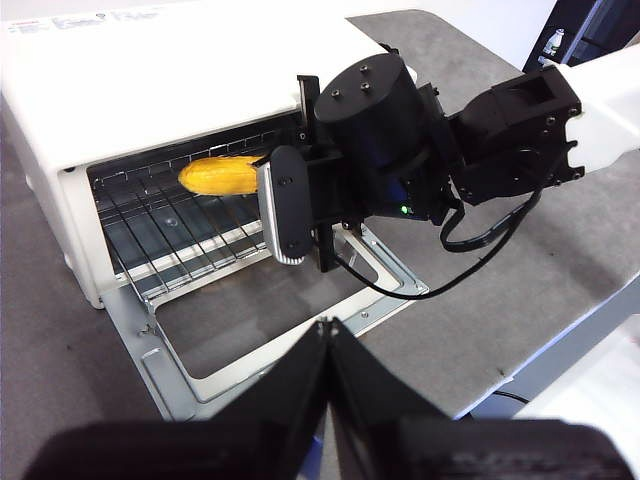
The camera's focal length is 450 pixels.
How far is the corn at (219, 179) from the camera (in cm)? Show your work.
Actual span ~ 2.9 cm
Endpoints: (219, 157), (220, 195)
Span in the image = sqrt((220 - 219)**2 + (195 - 157)**2) = 38 px
Distance from the camera = focal length * actual span / span in the image = 450 * 2.9 / 38 = 34.3 cm
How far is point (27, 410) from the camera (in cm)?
38.5
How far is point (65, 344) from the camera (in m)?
0.429
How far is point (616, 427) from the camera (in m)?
0.468
